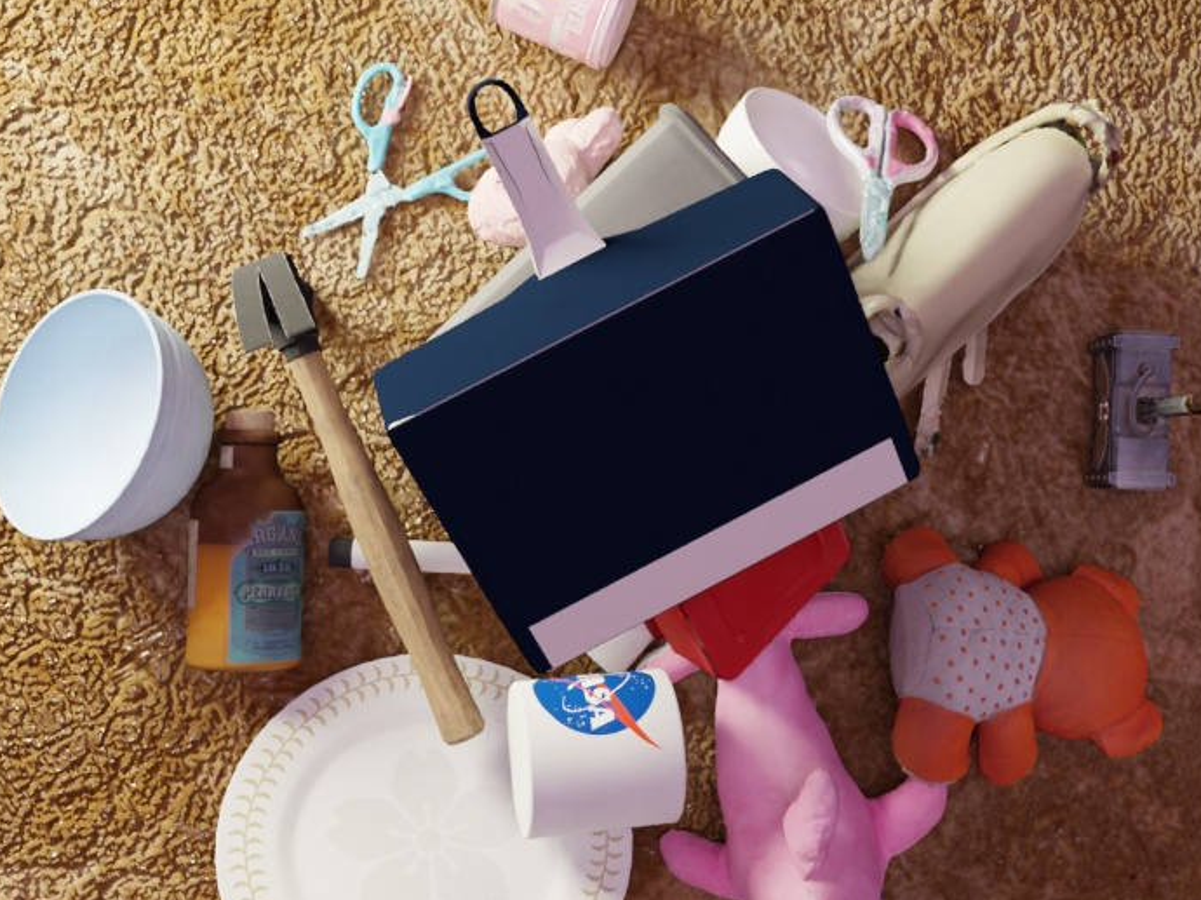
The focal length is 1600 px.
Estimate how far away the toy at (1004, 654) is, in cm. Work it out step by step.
Opposite edges: (889, 658), (1148, 658)
Physical span across the view ≈ 16.0 cm
Span in pixels = 1148 - 889 = 259 px
Depth = focal length · physical span / span in pixels = 1600 · 16.0 / 259 = 98.8 cm
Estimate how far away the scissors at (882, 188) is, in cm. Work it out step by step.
Opposite edges: (837, 98), (878, 254)
Physical span across the view ≈ 9.7 cm
Span in pixels = √((878 - 837)² + (254 - 98)²) = 161 px
Depth = focal length · physical span / span in pixels = 1600 · 9.7 / 161 = 96.4 cm
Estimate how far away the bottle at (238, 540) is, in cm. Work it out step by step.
Opposite edges: (252, 408), (243, 671)
Physical span across the view ≈ 16.0 cm
Span in pixels = √((252 - 243)² + (671 - 408)²) = 263 px
Depth = focal length · physical span / span in pixels = 1600 · 16.0 / 263 = 97.3 cm
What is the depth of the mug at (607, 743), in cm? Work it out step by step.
Opposite edges: (508, 751), (685, 751)
Physical span across the view ≈ 10.6 cm
Span in pixels = 685 - 508 = 177 px
Depth = focal length · physical span / span in pixels = 1600 · 10.6 / 177 = 95.8 cm
